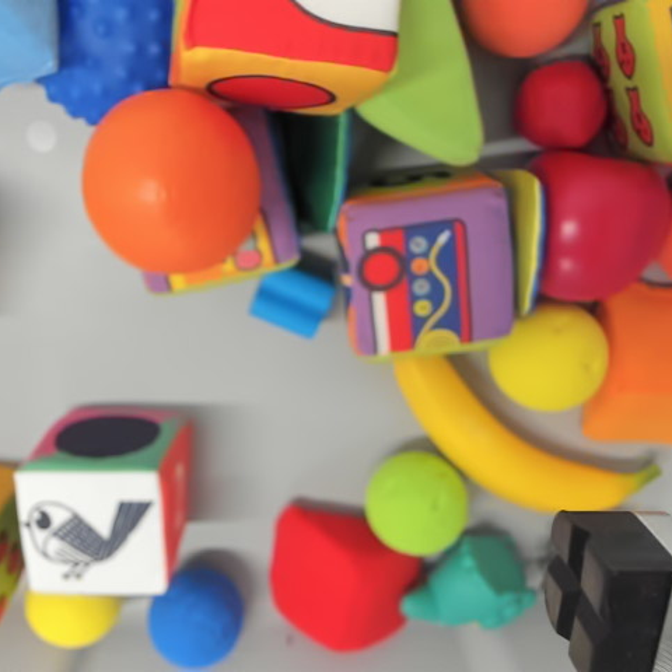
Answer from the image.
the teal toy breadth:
2.7 in
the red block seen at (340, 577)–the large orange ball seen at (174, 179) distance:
10.9 in
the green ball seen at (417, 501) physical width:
2.4 in
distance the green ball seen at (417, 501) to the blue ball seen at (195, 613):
6.1 in
